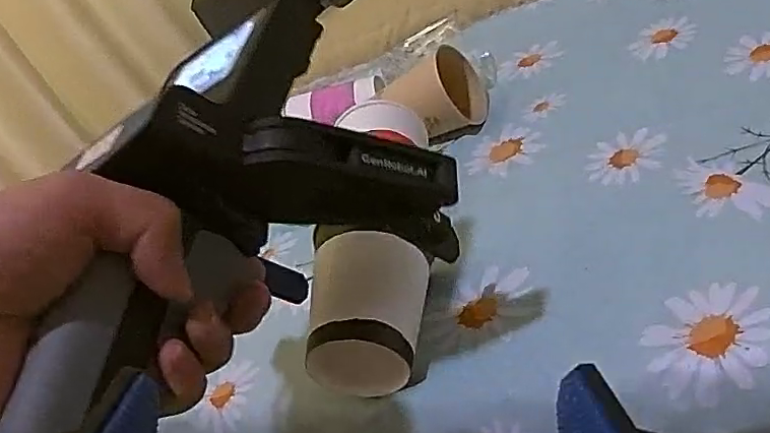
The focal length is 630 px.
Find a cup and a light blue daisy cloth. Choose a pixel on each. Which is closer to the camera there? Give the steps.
Cup: pixel (441, 84), depth ≈ 46.5 cm
Light blue daisy cloth: pixel (650, 218), depth ≈ 30.7 cm
Compare the depths: 30.7 < 46.5
Answer: light blue daisy cloth
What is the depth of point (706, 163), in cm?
30.9
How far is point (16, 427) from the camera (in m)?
0.156
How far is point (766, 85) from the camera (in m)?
0.320
